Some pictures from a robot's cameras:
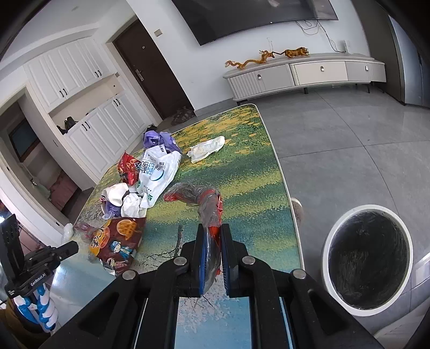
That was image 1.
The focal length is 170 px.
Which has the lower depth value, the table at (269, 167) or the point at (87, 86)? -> The table at (269, 167).
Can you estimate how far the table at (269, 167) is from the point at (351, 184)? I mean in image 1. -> 0.654 m.
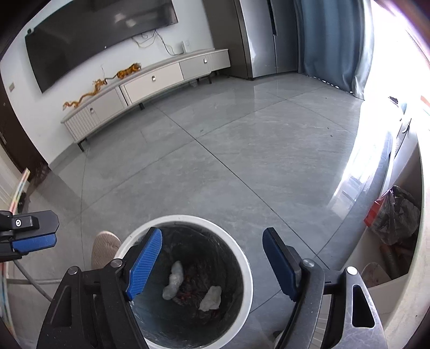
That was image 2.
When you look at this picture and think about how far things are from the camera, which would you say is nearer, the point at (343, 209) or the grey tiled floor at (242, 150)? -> The point at (343, 209).
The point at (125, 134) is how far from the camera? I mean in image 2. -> 1.155 m.
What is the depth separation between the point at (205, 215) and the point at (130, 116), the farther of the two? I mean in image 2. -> 0.835 m.
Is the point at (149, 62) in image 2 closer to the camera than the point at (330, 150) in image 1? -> Nope.
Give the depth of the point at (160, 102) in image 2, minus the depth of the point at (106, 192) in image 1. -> 1.202 m.
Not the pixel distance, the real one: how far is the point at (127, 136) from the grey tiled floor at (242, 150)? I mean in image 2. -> 0.903 m.
